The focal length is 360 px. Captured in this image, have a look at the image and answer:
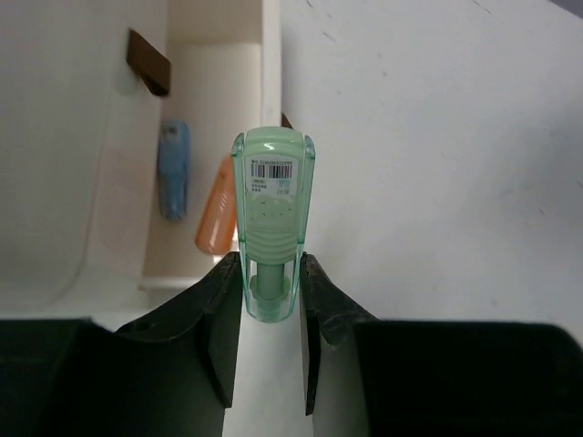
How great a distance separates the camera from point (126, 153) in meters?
0.185

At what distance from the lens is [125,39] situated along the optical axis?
180 mm

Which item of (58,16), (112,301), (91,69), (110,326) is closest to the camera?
(58,16)

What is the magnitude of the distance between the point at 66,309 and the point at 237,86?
255 millimetres

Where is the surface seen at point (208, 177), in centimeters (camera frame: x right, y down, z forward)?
(-6.7, -3.9, 31.5)

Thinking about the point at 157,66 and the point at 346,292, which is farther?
the point at 346,292

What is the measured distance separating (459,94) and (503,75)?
0.182ft

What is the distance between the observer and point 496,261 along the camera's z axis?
1.027ft

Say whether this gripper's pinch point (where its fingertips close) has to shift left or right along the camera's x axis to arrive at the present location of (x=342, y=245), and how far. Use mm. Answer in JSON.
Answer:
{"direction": "right", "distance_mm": 55}

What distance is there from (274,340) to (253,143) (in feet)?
0.689

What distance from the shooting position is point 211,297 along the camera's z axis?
9.6 cm

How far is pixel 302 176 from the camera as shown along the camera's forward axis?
0.379 ft

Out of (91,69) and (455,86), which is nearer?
(91,69)

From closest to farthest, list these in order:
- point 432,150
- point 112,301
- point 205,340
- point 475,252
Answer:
point 205,340, point 112,301, point 475,252, point 432,150

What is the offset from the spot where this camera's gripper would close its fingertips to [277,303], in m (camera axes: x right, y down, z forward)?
(0.002, 0.017, -0.001)

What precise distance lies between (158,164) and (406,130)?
0.229 meters

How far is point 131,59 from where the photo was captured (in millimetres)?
185

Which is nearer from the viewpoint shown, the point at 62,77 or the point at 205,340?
the point at 205,340

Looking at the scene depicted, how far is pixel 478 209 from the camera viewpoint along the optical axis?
0.324 meters

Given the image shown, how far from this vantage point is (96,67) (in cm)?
14.9

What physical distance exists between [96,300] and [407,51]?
14.07 inches

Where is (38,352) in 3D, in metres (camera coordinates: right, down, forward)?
(-0.022, 0.012, 0.032)

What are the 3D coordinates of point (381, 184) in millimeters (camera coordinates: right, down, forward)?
(88, -34, 324)

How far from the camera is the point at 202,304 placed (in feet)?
0.296

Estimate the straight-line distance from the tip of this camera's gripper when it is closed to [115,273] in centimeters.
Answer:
8.6

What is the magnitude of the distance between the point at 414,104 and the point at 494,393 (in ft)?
1.179

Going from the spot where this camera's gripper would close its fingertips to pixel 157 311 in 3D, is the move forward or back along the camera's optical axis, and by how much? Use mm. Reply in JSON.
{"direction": "back", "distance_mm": 63}
